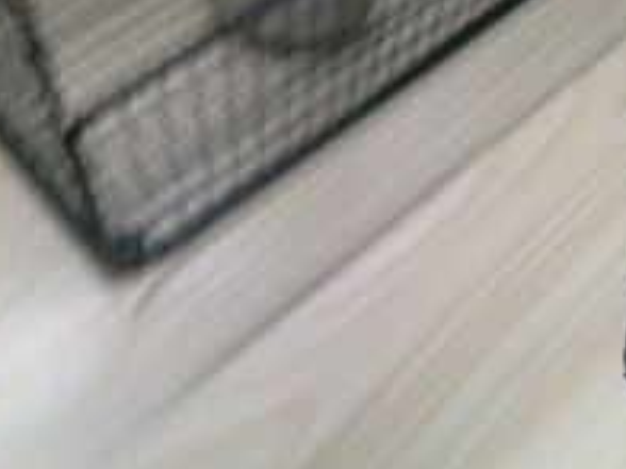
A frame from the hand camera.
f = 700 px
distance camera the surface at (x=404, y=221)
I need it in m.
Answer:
0.305
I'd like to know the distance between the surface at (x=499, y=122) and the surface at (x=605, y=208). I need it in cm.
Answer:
5.9
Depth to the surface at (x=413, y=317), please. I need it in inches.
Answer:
11.1
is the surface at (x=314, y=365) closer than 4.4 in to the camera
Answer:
no
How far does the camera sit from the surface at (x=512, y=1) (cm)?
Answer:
37.1
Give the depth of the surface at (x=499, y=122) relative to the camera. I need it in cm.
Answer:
32.8
